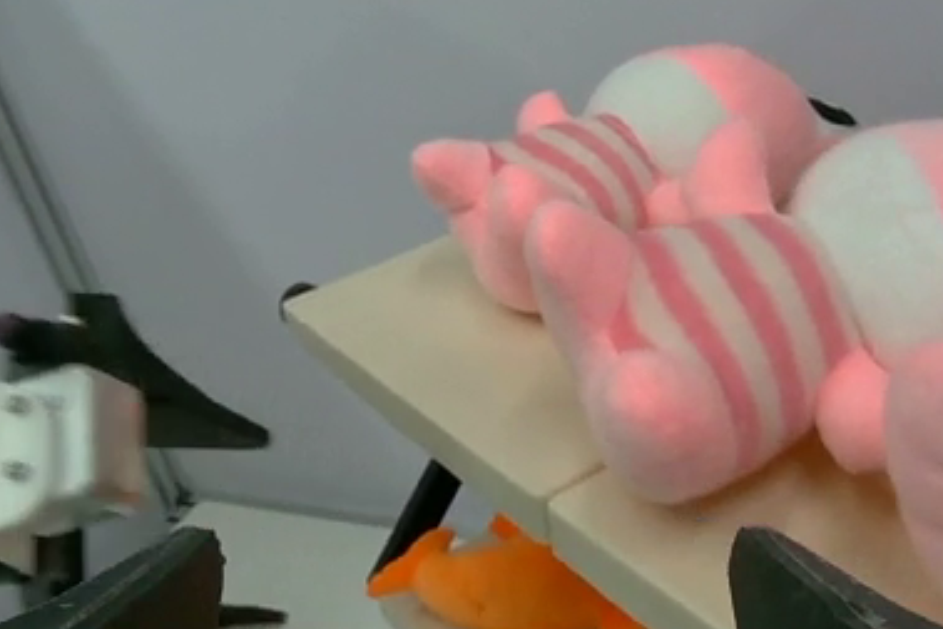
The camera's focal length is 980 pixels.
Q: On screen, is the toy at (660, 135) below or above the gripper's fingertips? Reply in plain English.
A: In the frame, the toy at (660, 135) is above the gripper's fingertips.
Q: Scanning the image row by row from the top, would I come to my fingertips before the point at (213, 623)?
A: Yes.
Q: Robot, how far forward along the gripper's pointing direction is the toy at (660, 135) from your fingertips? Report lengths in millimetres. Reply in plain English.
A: In the gripper's forward direction, the gap from the tips to the toy at (660, 135) measures 272 mm.
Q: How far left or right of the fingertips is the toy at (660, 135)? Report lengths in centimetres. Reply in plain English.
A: Relative to the jaws, the side-to-side position of the toy at (660, 135) is 7.3 cm to the right.
